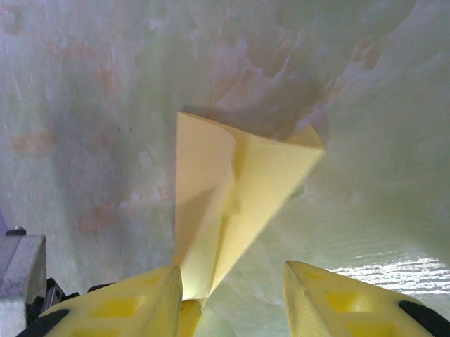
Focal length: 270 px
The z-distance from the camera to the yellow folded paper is 146 mm.
